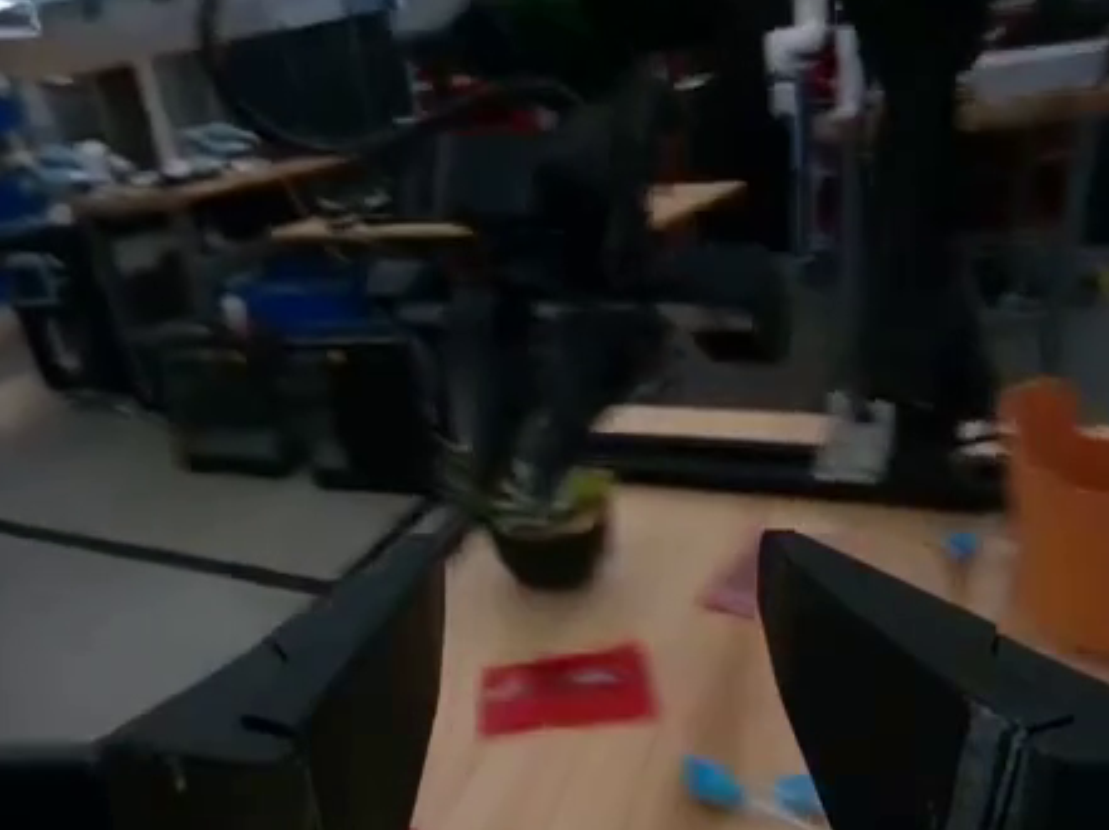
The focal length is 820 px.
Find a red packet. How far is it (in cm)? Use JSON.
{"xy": [572, 690], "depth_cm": 52.5}
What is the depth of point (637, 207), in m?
0.331
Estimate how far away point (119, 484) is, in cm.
304.7
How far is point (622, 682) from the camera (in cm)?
52.6
